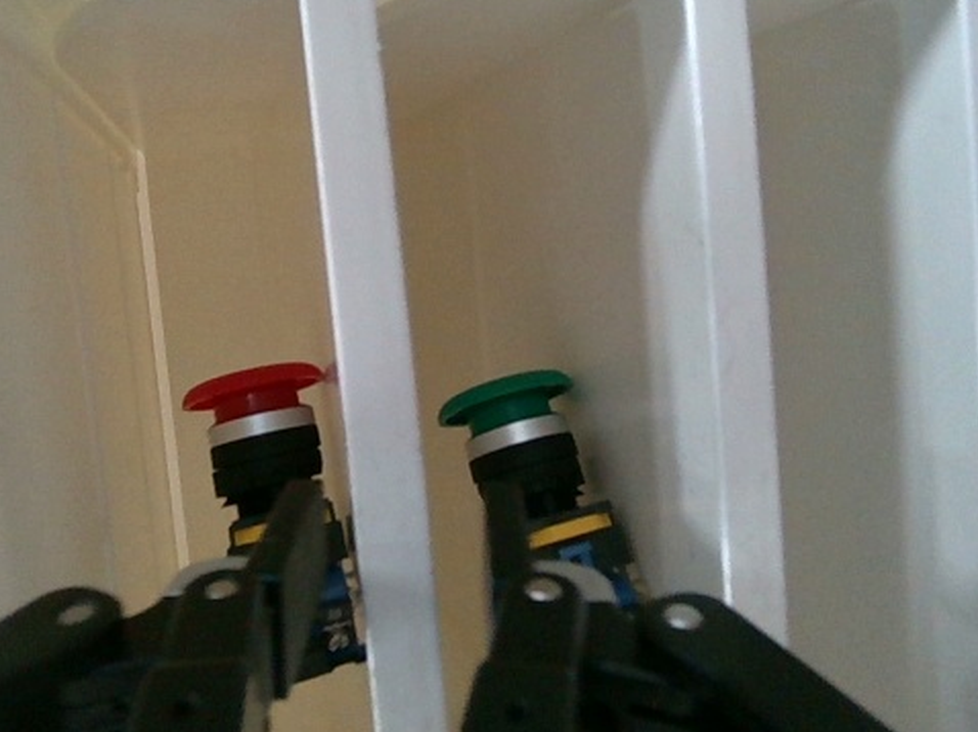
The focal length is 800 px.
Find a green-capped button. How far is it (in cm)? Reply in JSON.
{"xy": [502, 407], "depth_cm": 20.7}
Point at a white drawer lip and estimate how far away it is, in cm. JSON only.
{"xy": [371, 350], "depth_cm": 12.5}
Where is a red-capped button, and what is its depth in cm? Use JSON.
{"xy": [252, 395], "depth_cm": 19.6}
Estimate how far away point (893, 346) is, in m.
0.19
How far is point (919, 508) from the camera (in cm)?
18.6
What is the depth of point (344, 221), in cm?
12.3
